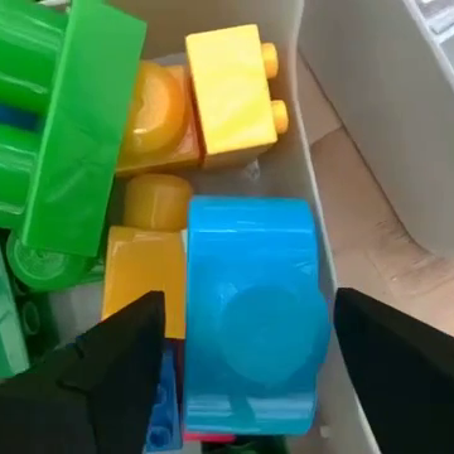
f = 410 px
From the gripper's fingertips, which is farther away: the rounded light-blue plastic block at (252, 284) or the small yellow brick at (230, 87)?
the small yellow brick

left or right: the large green studded block at (56, 126) position relative to gripper in the image?
left

In the camera image, is the rounded light-blue plastic block at (252, 284) up or down from the large green studded block at (56, 126)?
down

